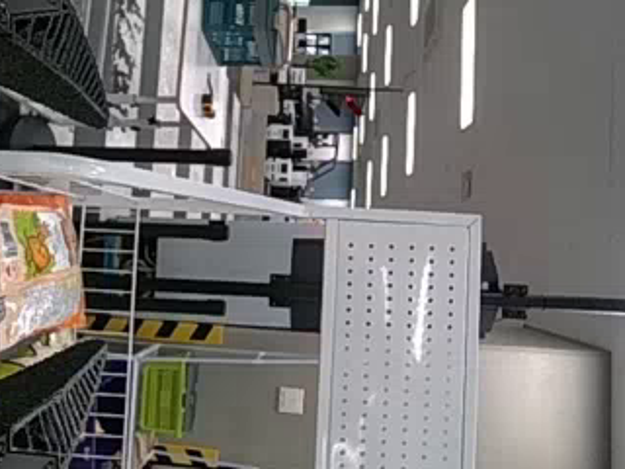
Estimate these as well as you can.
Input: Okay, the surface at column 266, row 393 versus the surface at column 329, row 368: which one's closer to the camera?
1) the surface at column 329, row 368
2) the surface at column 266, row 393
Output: 1
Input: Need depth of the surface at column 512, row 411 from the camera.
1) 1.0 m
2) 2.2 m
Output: 2
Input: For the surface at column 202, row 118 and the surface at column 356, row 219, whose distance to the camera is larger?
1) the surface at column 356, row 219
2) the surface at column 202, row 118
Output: 2
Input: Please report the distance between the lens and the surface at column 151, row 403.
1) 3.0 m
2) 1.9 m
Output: 2
